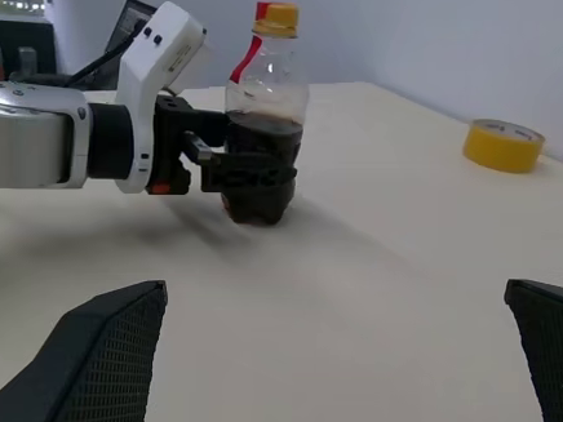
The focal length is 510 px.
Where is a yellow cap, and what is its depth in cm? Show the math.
Position in the image: (275, 21)
Edge pixels: (257, 16), (297, 21)
Size in the image = sqrt((297 - 257)^2 + (21 - 16)^2) = 40 px
Physical size: about 2.7 cm
Depth = focal length * physical size / size in the image = 510 * 2.7 / 40 = 34.4 cm
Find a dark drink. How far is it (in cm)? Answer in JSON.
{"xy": [256, 132], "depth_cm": 35.8}
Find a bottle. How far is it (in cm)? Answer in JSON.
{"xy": [267, 89], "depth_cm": 35.1}
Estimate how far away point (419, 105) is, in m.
0.815
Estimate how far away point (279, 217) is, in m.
0.405
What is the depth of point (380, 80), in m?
0.853
